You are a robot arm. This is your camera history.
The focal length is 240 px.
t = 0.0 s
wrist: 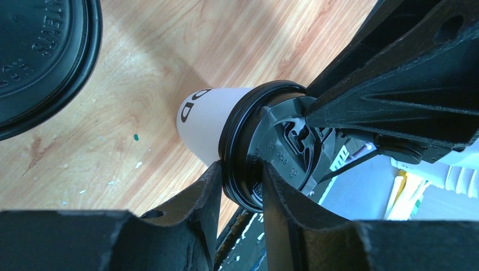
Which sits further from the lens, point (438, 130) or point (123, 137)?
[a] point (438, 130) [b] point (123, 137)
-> b
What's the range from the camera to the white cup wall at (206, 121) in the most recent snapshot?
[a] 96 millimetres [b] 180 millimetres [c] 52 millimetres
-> b
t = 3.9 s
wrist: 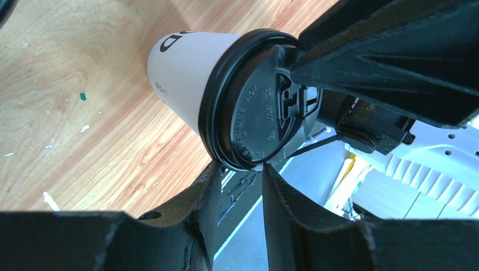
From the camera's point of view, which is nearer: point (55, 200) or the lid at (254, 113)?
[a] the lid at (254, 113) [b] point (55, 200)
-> a
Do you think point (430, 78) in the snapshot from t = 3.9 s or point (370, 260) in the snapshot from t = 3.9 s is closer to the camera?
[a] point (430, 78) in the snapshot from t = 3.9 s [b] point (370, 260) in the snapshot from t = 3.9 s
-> b
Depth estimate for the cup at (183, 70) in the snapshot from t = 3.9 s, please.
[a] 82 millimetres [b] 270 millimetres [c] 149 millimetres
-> c
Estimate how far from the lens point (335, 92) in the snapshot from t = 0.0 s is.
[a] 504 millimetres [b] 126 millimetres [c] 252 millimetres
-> b
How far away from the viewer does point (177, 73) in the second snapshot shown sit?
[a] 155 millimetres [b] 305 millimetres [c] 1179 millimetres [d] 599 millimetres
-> a
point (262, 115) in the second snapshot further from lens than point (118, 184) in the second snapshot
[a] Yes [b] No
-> b
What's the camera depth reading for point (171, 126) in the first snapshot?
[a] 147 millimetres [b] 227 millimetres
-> b
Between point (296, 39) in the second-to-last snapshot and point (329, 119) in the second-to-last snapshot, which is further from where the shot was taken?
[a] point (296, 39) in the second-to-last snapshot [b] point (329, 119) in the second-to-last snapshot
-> a
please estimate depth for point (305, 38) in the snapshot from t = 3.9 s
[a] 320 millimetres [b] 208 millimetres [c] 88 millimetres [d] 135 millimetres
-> d
